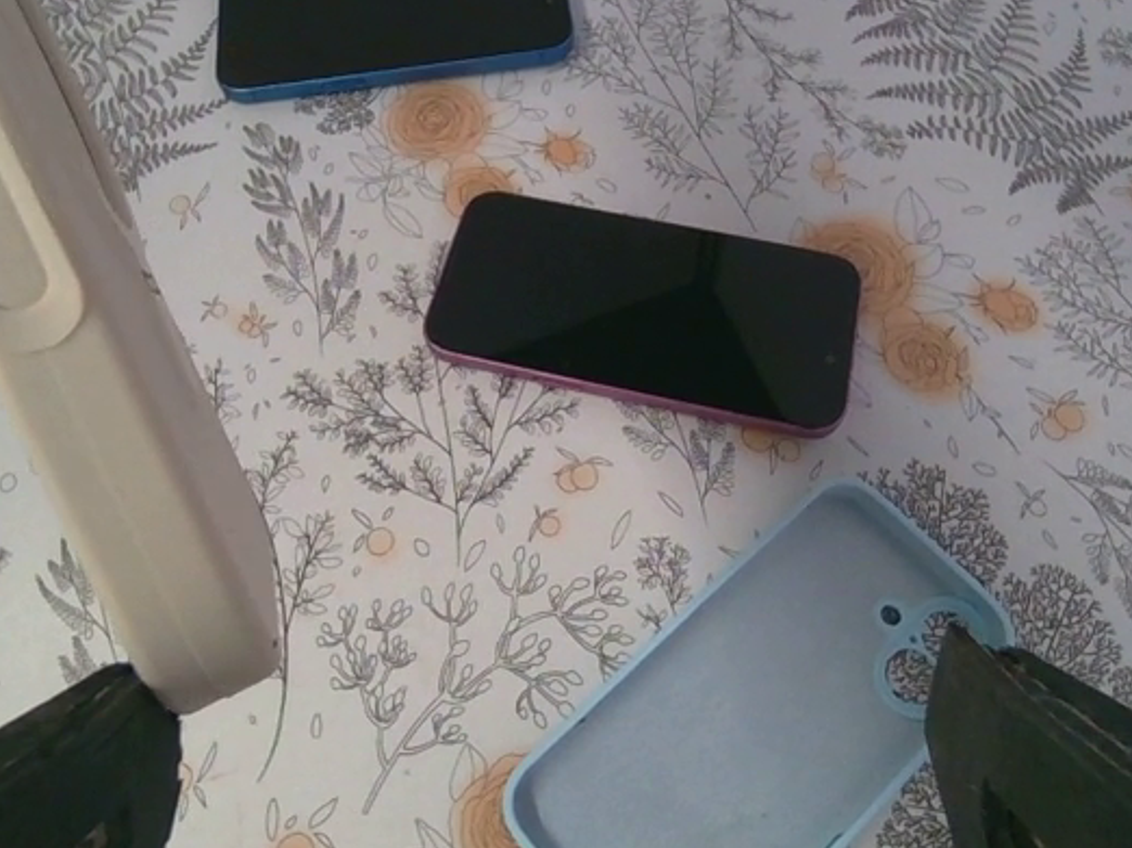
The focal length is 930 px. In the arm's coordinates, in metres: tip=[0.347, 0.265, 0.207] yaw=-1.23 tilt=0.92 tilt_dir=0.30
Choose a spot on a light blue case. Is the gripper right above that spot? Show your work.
Light blue case: at (712, 781)
Spot straight below the gripper: (548, 805)
Offset right in the picture ≈ 0.048 m
Offset up in the picture ≈ 0.006 m
Picture right, in the arm's axes = (cos(yaw), sin(yaw)) = (cos(-1.23), sin(-1.23)) = (0.334, -0.942)
Picture up, in the arm's axes = (-sin(yaw), cos(yaw)) = (0.942, 0.334)
Move = offset right × picture right + offset up × picture up = 0.048 × (0.334, -0.942) + 0.006 × (0.942, 0.334) = (0.022, -0.043) m
Goal = tip + move = (0.347, 0.265) + (0.022, -0.043) = (0.369, 0.222) m
Distance to move = √(0.022² + (-0.043)²) = 0.048 m
Lined up (within 0.02 m)? 0.048 ≥ 0.02, so no
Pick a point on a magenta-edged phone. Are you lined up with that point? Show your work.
Magenta-edged phone: at (640, 311)
Spot straight below the gripper: (548, 805)
Offset right in the picture ≈ 0.031 m
Offset up in the picture ≈ 0.158 m
Picture right, in the arm's axes = (cos(yaw), sin(yaw)) = (cos(-1.23), sin(-1.23)) = (0.334, -0.942)
Picture up, in the arm's axes = (-sin(yaw), cos(yaw)) = (0.942, 0.334)
Move = offset right × picture right + offset up × picture up = 0.031 × (0.334, -0.942) + 0.158 × (0.942, 0.334) = (0.159, 0.024) m
Goal = tip + move = (0.347, 0.265) + (0.159, 0.024) = (0.506, 0.289) m
Distance to move = √(0.159² + 0.024²) = 0.161 m
Lined up (within 0.02 m)? 0.161 ≥ 0.02, so no
